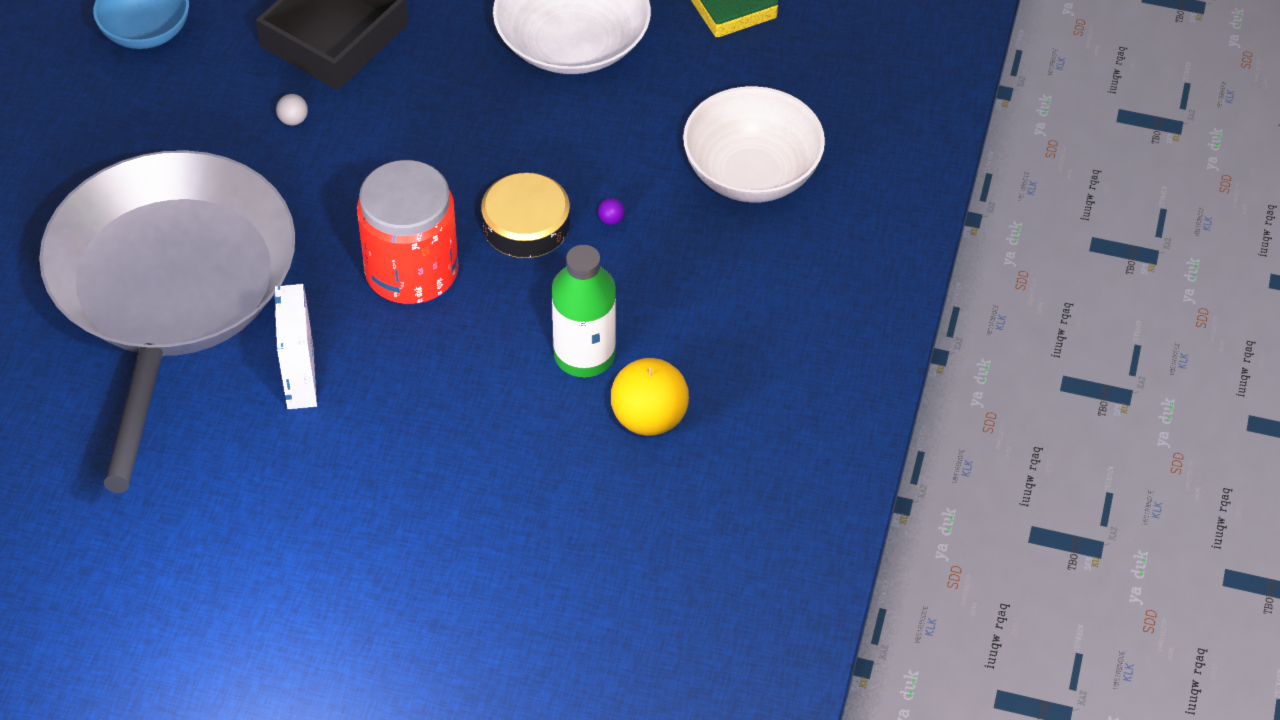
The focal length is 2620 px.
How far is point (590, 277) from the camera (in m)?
2.351
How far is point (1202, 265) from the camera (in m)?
3.551
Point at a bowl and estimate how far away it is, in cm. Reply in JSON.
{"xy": [571, 31], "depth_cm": 270.5}
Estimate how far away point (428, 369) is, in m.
2.449
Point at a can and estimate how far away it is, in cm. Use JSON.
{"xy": [525, 215], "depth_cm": 251.7}
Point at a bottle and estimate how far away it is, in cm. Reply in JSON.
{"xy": [583, 314], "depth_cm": 236.9}
